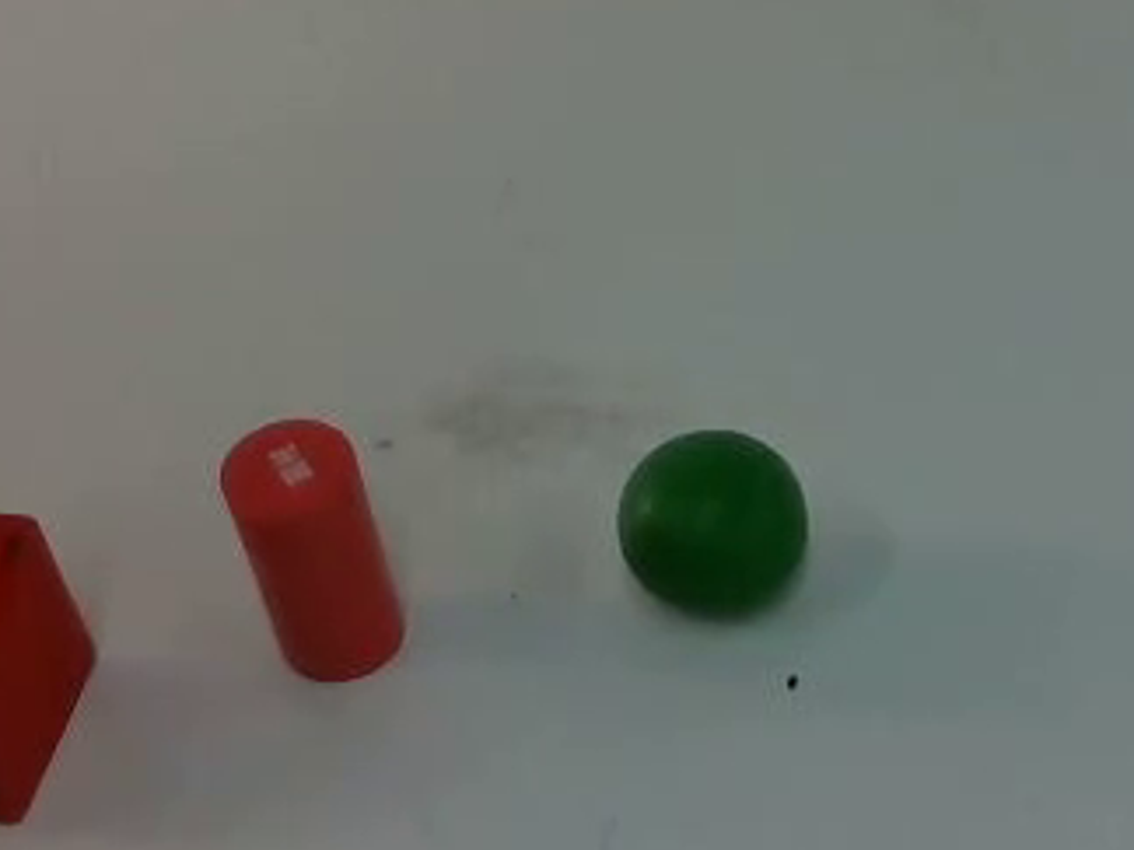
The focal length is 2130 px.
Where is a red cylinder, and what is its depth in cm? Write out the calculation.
Position in the image: (313, 550)
Edges: (254, 573), (379, 527)
Size in the image = √((379 − 254)² + (573 − 527)²) = 133 px
True size ≈ 2.9 cm
Depth = focal length × true size ÷ size in the image = 2130 × 2.9 ÷ 133 = 46.4 cm
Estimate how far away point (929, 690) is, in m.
0.496
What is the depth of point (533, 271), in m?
0.593
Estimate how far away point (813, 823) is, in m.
0.472
